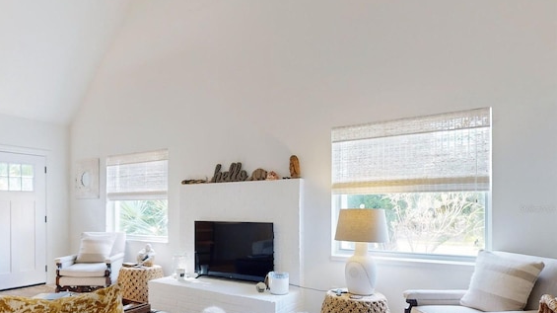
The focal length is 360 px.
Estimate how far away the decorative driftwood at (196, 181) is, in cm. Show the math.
Edges: (180, 182), (208, 180)
True span ≈ 34.3 cm
Span in pixels = √((208 - 180)² + (182 - 180)²) = 28 px
Depth = focal length × true span / span in pixels = 360 × 34.3 / 28 = 441.0 cm
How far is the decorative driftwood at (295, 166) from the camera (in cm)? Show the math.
Edges: (293, 154), (295, 178)
True span ≈ 24.1 cm
Span in pixels = √((295 - 293)² + (178 - 154)²) = 24 px
Depth = focal length × true span / span in pixels = 360 × 24.1 / 24 = 361.5 cm
